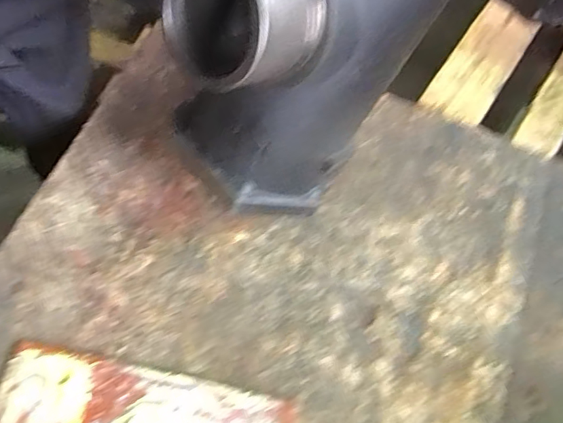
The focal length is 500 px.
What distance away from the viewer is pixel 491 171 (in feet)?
2.118

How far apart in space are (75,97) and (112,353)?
1.138ft

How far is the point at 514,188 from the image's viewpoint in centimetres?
63.4

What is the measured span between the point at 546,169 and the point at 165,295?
49.9 cm

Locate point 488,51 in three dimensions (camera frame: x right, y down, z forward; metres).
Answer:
(0.480, -0.374, 1.152)

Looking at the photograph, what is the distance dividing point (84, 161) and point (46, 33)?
0.157 meters

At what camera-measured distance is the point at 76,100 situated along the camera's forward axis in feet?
2.201

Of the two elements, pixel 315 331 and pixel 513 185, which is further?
pixel 513 185

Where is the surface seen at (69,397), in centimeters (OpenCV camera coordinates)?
(-21.4, 18.6, 51.6)

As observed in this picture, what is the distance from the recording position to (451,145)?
0.664m

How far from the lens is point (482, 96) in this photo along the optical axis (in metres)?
1.164

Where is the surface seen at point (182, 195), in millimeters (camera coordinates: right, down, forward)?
(-121, -21, 611)

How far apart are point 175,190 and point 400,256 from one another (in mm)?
282

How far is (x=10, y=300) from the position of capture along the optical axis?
0.560 meters

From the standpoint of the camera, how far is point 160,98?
0.660 m

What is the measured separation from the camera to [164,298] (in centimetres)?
56.6

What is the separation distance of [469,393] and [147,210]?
0.410 meters

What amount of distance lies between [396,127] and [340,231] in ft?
0.553

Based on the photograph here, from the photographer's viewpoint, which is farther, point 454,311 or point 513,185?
point 513,185

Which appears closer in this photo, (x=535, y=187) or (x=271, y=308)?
(x=271, y=308)

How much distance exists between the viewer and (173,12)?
0.354 m
